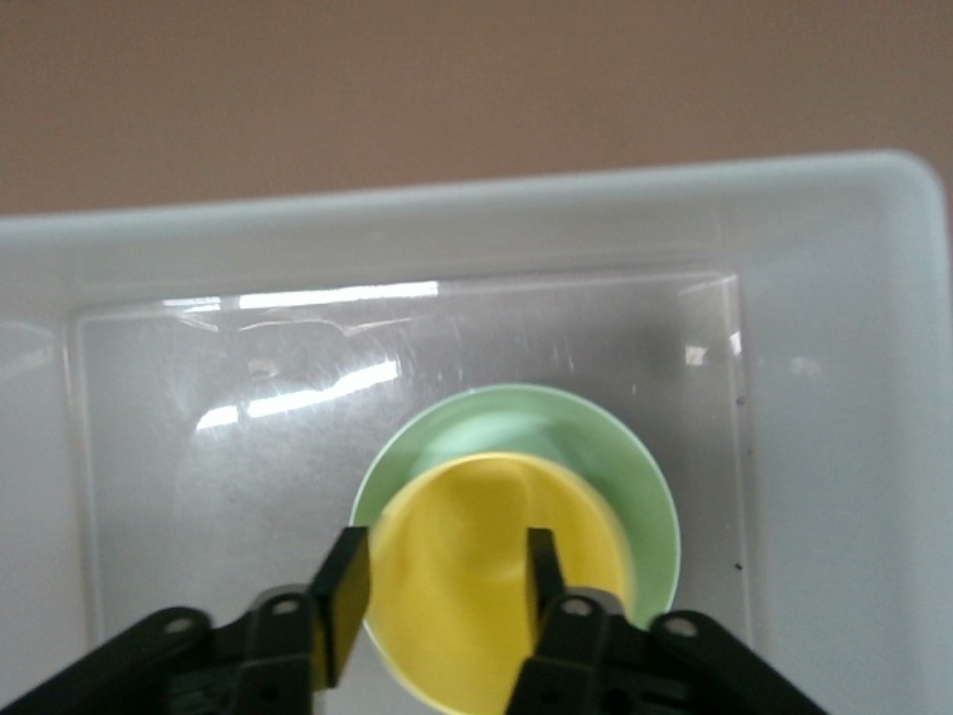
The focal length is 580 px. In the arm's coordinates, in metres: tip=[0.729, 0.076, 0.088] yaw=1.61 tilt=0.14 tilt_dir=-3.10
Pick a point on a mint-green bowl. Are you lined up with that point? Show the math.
Mint-green bowl: pixel (547, 423)
Going straight down, the gripper lands at: (453, 538)
Gap right in the image ≈ 0.039 m
Gap up in the image ≈ 0.041 m
Image right, in the arm's axes = (cos(yaw), sin(yaw)) = (cos(1.61), sin(1.61)) = (-0.039, 0.999)
Image up, in the arm's axes = (-sin(yaw), cos(yaw)) = (-0.999, -0.039)
Move = gap right × image right + gap up × image up = 0.039 × (-0.039, 0.999) + 0.041 × (-0.999, -0.039) = (-0.042, 0.037) m
Goal = tip + move = (0.729, 0.076) + (-0.042, 0.037) = (0.687, 0.113) m
Length of the move = √((-0.042)² + 0.037²) = 0.056 m
Lined up (within 0.02 m)? 0.056 ≥ 0.02, so no
